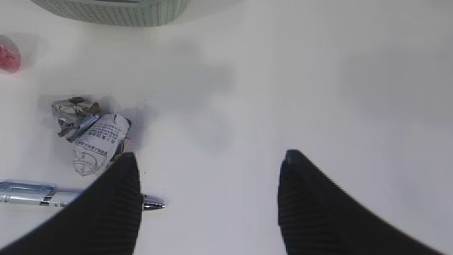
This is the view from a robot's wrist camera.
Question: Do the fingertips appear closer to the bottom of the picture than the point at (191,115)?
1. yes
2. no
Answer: 1.

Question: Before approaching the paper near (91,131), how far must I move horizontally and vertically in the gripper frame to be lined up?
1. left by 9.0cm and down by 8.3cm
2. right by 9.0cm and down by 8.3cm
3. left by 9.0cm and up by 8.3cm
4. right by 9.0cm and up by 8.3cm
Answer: 1.

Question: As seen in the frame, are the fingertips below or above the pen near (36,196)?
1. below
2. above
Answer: 2.

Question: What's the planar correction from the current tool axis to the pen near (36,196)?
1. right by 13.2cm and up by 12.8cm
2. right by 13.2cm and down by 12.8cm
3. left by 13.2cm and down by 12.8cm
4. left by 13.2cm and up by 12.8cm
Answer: 3.

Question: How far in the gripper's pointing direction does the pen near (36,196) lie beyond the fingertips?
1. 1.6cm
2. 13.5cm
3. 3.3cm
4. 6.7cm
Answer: 2.

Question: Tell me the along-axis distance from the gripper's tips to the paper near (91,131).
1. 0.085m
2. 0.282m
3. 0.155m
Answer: 3.

